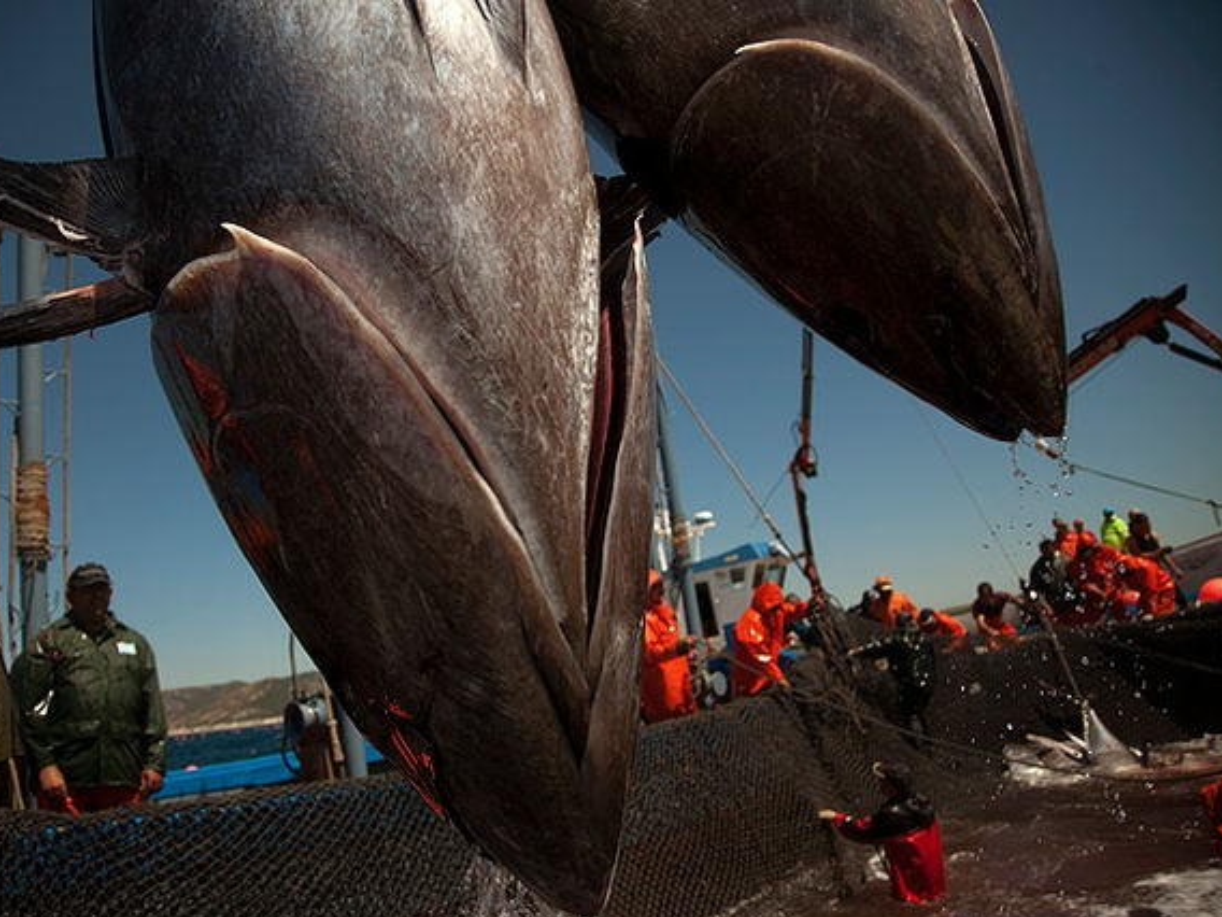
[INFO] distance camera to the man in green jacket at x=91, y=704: 4.8 m.
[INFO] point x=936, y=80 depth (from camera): 1.6 m.
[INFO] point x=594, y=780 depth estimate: 1.4 m.
